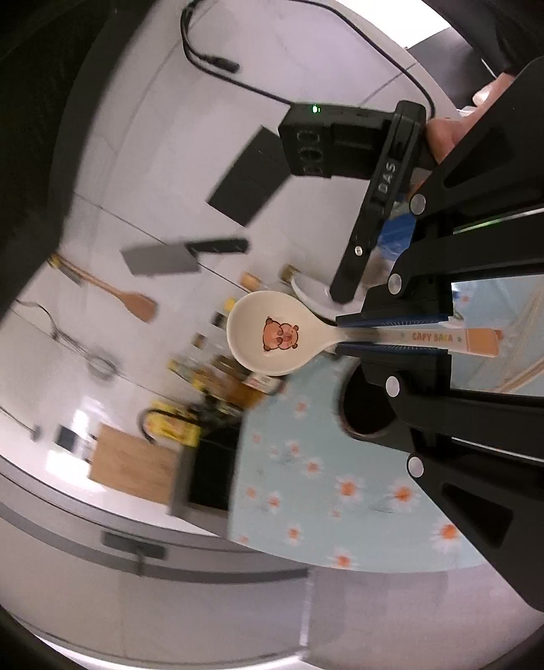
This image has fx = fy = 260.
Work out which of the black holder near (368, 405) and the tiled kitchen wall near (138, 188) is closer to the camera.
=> The black holder
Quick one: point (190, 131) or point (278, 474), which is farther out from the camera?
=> Point (278, 474)
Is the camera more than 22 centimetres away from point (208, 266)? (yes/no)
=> Yes
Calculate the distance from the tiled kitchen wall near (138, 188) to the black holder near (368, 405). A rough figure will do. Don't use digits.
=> Fifty-two centimetres
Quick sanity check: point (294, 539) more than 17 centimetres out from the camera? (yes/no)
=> Yes
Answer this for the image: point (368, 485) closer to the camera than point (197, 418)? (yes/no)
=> Yes
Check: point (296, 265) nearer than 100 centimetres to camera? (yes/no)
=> Yes
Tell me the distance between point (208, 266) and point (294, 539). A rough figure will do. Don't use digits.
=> Fifty-eight centimetres
